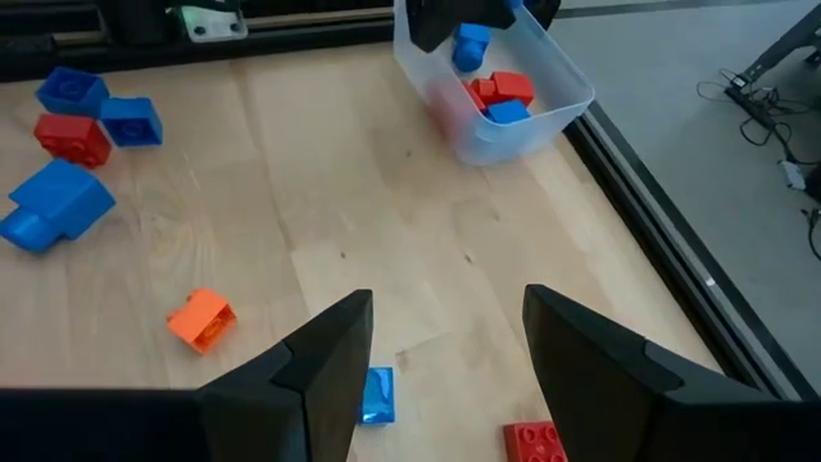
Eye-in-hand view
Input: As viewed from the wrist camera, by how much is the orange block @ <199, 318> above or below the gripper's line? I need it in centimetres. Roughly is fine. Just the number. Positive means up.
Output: -8
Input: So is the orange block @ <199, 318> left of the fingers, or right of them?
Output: left
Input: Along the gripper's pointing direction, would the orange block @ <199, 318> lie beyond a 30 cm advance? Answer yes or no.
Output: No
